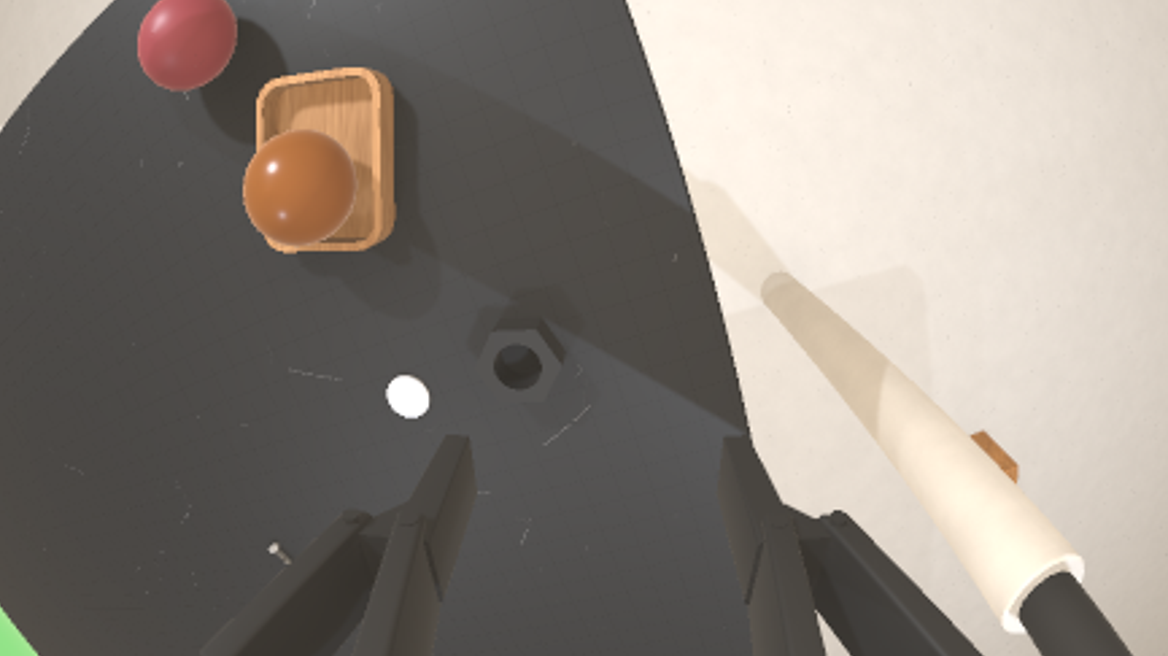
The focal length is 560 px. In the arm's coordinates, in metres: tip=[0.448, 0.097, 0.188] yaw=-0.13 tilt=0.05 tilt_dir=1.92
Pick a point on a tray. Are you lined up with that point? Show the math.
Tray: pixel (349, 125)
Going straight down, the gripper lands at: (606, 325)
Offset right in the picture: about -0.129 m
Offset up in the picture: about 0.110 m
Picture right, in the arm's axes = (cos(yaw), sin(yaw)) = (cos(-0.13), sin(-0.13)) = (0.992, -0.130)
Picture up, in the arm's axes = (-sin(yaw), cos(yaw)) = (0.130, 0.992)
Move = offset right * picture right + offset up * picture up = -0.129 * (0.992, -0.130) + 0.110 * (0.130, 0.992) = (-0.114, 0.126) m
Target = tip + move = (0.448, 0.097) + (-0.114, 0.126) = (0.334, 0.223) m
Distance to move = sqrt((-0.114)^2 + 0.126^2) = 0.170 m
Lined up (within 0.02 m)? 0.170 >= 0.02, so no
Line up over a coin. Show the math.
Coin: pixel (408, 395)
Going straight down, the gripper lands at: (606, 325)
Offset right in the picture: about -0.112 m
Offset up in the picture: about -0.040 m
Picture right, in the arm's axes = (cos(yaw), sin(yaw)) = (cos(-0.13), sin(-0.13)) = (0.992, -0.130)
Picture up, in the arm's axes = (-sin(yaw), cos(yaw)) = (0.130, 0.992)
Move = offset right * picture right + offset up * picture up = -0.112 * (0.992, -0.130) + (-0.040) * (0.130, 0.992) = (-0.116, -0.025) m
Target = tip + move = (0.448, 0.097) + (-0.116, -0.025) = (0.332, 0.072) m
Distance to move = sqrt((-0.116)^2 + (-0.025)^2) = 0.119 m
Lined up before the move (within 0.02 m)? 0.119 >= 0.02, so no
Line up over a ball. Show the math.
Ball: pixel (300, 187)
Going straight down, the gripper lands at: (606, 325)
Offset right in the picture: about -0.129 m
Offset up in the picture: about 0.083 m
Picture right, in the arm's axes = (cos(yaw), sin(yaw)) = (cos(-0.13), sin(-0.13)) = (0.992, -0.130)
Picture up, in the arm's axes = (-sin(yaw), cos(yaw)) = (0.130, 0.992)
Move = offset right * picture right + offset up * picture up = -0.129 * (0.992, -0.130) + 0.083 * (0.130, 0.992) = (-0.117, 0.099) m
Target = tip + move = (0.448, 0.097) + (-0.117, 0.099) = (0.331, 0.196) m
Distance to move = sqrt((-0.117)^2 + 0.099^2) = 0.153 m
Lined up before the move (within 0.02 m)? 0.153 >= 0.02, so no
